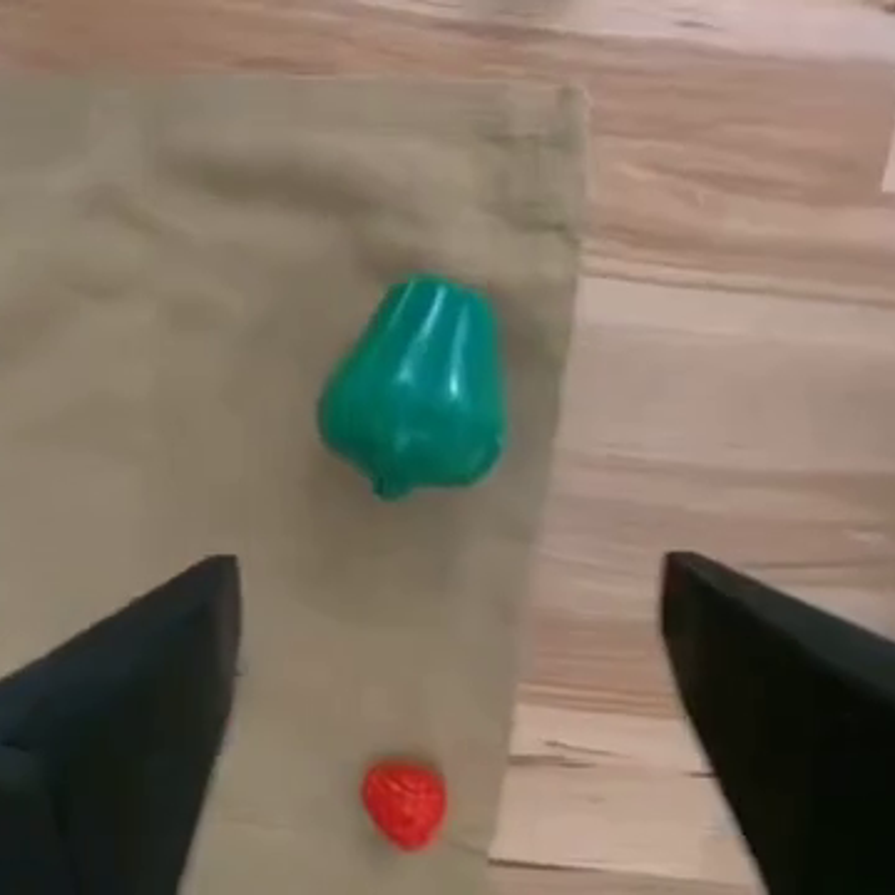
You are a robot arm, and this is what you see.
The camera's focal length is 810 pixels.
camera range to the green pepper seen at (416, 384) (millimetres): 204
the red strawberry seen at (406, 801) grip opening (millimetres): 27
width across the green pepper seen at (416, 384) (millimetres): 48
